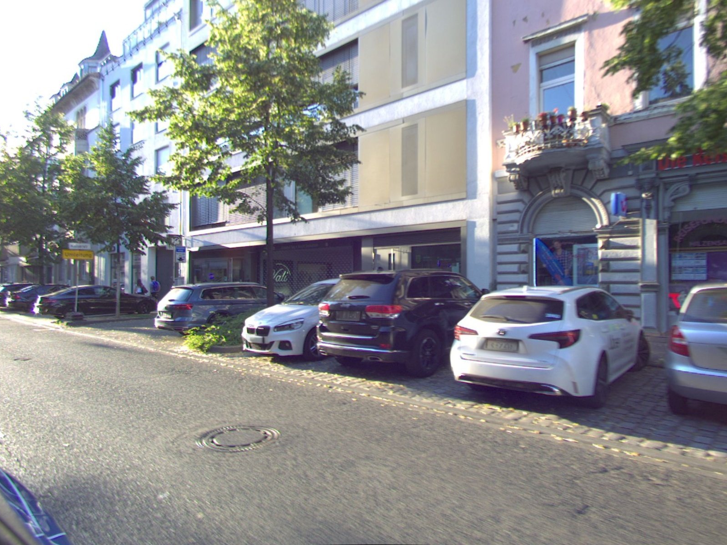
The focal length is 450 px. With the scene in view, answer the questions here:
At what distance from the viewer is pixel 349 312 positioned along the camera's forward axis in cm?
708

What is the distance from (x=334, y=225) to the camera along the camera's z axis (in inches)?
676

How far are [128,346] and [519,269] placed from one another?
1045 cm

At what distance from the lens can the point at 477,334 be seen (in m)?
5.44

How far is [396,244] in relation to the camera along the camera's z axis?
15.3 m

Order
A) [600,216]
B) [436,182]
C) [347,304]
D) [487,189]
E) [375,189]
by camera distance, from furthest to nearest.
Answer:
[375,189], [436,182], [487,189], [600,216], [347,304]

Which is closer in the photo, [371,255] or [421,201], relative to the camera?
[421,201]

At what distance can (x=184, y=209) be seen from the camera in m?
25.1

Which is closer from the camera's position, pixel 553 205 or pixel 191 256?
pixel 553 205

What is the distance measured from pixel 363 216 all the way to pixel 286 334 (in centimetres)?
842

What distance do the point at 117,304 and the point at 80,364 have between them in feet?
35.5

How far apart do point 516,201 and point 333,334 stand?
7657 millimetres

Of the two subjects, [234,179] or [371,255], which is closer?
[234,179]

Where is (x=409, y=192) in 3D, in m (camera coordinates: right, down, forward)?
(1.50, -2.53, 14.72)

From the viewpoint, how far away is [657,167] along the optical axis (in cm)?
1012

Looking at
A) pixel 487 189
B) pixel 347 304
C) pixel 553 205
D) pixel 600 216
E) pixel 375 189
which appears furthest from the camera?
pixel 375 189

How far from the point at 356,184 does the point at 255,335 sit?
9.17m

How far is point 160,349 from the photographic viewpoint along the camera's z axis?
1106 cm

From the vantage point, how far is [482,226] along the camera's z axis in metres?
13.0

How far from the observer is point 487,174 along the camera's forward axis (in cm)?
1290

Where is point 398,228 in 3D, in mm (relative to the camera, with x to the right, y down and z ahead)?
(1190, -1435, 15027)

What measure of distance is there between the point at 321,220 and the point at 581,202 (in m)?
9.48

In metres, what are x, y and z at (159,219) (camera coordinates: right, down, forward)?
(-7.98, -2.05, 18.08)
